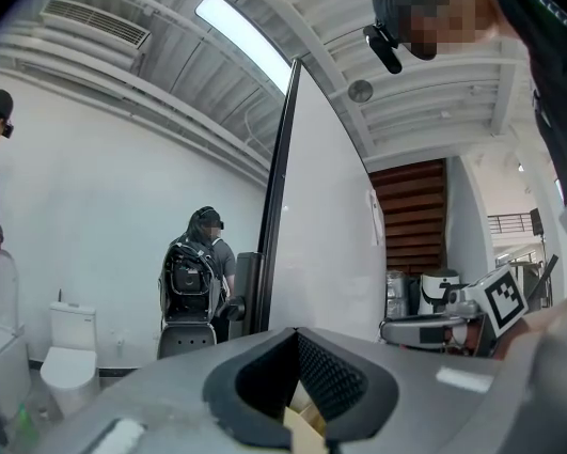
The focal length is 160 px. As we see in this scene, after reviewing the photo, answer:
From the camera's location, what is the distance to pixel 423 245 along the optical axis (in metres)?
2.274

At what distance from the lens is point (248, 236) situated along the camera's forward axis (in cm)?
239.5

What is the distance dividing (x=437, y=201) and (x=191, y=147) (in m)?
3.535

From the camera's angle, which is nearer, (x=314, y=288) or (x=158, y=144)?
(x=314, y=288)

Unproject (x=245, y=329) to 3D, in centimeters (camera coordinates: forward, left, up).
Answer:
(13.8, 3.9, -10.1)

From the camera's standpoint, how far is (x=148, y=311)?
4.104ft

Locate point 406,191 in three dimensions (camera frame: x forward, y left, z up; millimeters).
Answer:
(2033, -1813, 564)

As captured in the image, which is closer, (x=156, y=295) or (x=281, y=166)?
(x=281, y=166)

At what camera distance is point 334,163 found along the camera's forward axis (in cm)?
37.3

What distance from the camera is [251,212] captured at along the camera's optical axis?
8.250 feet

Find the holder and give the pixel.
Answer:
(308, 448)

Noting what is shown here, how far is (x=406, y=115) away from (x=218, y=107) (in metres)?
2.201

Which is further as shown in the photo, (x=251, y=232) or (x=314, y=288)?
(x=251, y=232)

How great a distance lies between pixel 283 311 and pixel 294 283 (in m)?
0.039

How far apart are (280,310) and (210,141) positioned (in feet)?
7.551

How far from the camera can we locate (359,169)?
1.942 ft

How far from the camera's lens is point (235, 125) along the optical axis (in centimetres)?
201.5

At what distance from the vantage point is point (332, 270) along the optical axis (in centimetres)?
29.8
